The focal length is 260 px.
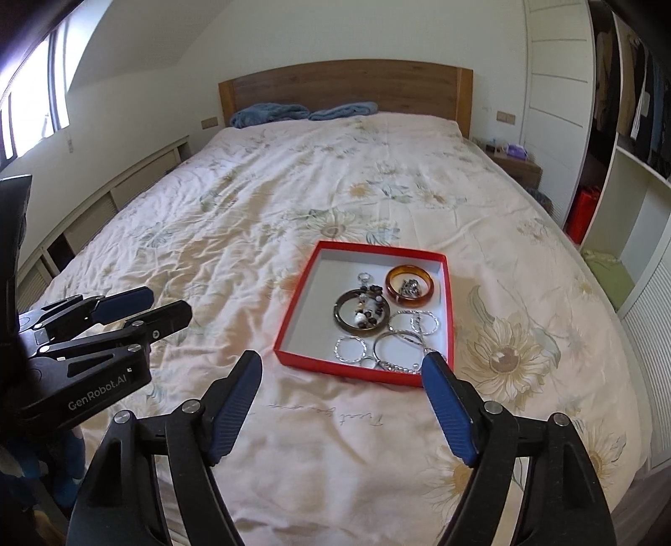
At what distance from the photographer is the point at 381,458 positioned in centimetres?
21.2

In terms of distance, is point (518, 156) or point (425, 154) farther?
point (518, 156)

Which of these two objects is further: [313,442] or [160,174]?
[160,174]

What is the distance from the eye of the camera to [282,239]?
498mm

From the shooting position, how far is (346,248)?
0.414 metres

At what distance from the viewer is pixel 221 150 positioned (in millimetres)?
1215

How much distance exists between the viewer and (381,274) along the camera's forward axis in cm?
40.5

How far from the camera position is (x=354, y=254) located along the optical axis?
1.372 ft

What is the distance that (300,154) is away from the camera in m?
0.914

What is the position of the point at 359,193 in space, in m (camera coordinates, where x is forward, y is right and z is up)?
(0.626, 0.043, 0.235)

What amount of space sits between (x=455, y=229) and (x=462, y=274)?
0.131 meters

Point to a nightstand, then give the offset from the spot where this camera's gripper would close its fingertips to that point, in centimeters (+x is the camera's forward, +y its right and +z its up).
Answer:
(516, 164), offset (116.5, 115.9, 84.7)

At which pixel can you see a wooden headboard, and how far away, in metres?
(344, 90), 1.403 metres

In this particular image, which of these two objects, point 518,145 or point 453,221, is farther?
point 518,145

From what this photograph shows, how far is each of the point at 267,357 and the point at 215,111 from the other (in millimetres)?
2203

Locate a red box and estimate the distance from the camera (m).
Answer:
(296, 319), 0.349 m

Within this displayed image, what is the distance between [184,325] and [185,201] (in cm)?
78.1

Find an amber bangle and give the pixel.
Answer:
(409,288)

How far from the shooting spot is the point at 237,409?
0.276 ft

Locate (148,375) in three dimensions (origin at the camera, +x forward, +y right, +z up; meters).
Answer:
(0.090, -0.090, -0.041)

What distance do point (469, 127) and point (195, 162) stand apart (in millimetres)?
1819
